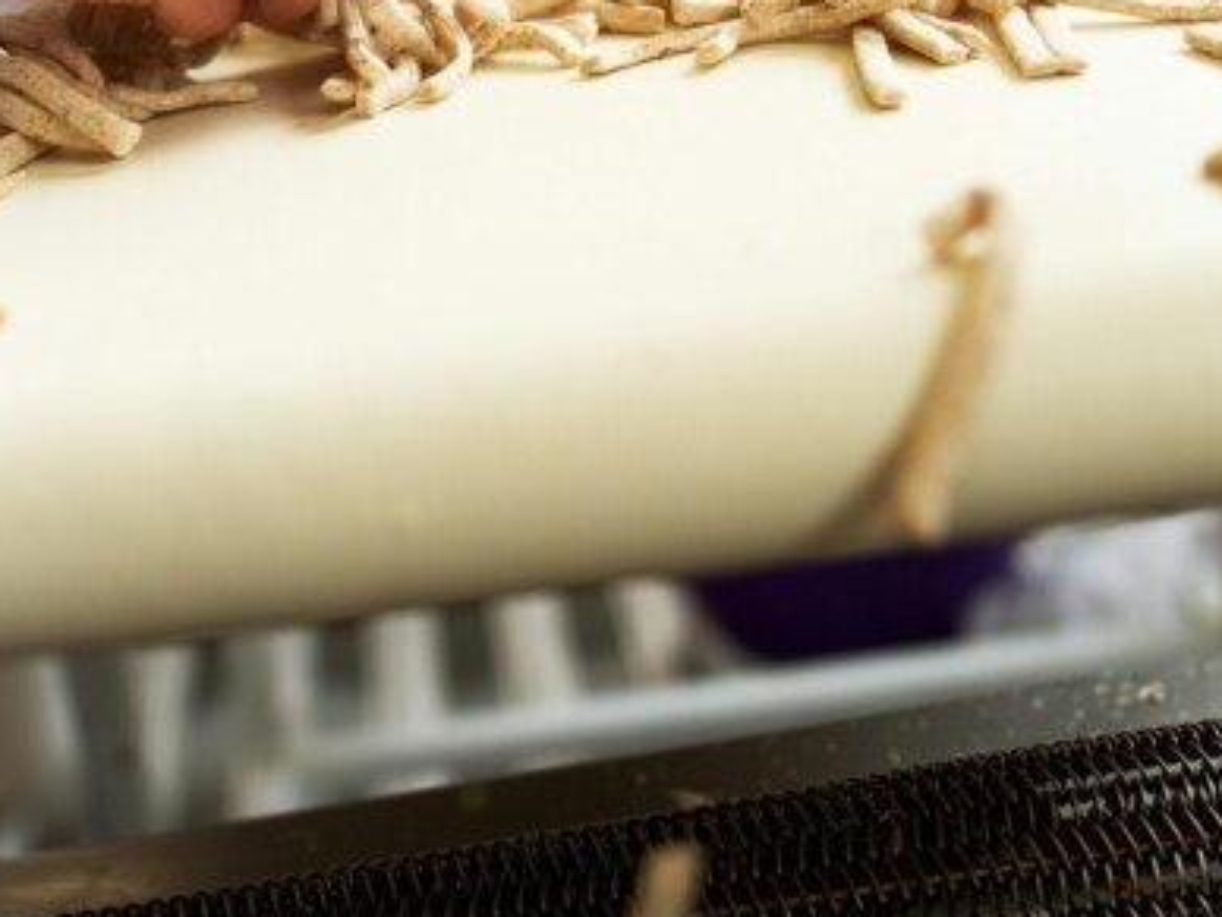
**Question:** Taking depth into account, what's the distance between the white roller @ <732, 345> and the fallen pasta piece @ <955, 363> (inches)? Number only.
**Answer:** 1.7

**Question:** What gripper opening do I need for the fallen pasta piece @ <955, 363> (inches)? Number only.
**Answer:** 0.4

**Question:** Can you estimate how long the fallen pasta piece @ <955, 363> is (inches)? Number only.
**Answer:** 2.7

